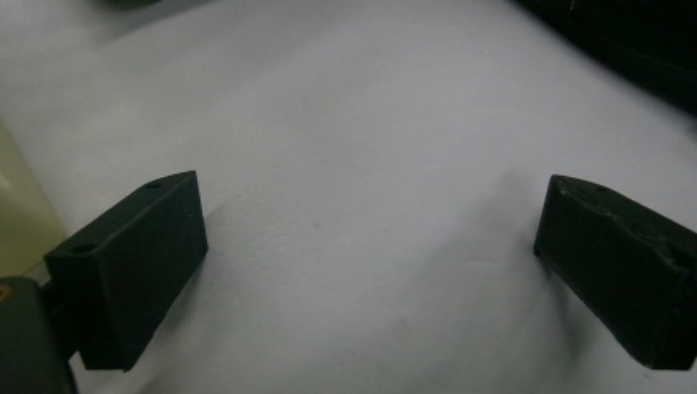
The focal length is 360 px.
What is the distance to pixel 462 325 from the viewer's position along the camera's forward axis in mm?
88

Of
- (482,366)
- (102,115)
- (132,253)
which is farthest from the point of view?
(102,115)

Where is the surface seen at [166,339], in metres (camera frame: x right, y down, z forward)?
(-0.043, 0.034, 0.084)

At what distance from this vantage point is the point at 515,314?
89 millimetres

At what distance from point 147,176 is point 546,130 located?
12.4cm

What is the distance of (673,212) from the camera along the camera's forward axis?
0.10m

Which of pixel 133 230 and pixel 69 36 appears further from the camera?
pixel 69 36

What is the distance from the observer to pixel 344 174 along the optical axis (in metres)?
0.10

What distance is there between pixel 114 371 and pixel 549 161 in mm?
130

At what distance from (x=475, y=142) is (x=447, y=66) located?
0.03 m

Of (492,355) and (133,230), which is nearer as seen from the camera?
(133,230)

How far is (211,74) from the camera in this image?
120mm

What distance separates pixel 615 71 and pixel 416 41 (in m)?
0.07

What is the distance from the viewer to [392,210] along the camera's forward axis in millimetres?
101

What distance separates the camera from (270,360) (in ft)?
0.27

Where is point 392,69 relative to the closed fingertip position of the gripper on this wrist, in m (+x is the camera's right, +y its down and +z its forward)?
(0.005, -0.051, 0.011)

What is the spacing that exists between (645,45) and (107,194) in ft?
0.61

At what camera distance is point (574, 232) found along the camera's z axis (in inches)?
2.92

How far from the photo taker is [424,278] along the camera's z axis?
0.09 metres

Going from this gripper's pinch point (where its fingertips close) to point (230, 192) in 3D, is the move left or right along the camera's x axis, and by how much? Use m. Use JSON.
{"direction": "left", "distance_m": 0.044}

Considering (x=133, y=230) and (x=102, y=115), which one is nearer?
(x=133, y=230)

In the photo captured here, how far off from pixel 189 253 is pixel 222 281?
0.56 inches

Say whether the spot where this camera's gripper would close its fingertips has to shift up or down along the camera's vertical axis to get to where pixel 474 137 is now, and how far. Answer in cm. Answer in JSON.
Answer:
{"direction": "up", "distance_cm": 2.5}

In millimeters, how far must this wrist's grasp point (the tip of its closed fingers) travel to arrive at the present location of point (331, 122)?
34

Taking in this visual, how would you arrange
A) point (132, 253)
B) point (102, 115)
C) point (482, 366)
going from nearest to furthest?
point (132, 253) → point (482, 366) → point (102, 115)

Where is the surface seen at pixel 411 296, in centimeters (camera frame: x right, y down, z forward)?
(1.7, 2.6, 9.1)

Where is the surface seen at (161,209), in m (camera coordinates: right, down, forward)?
(-0.037, 0.003, 0.071)
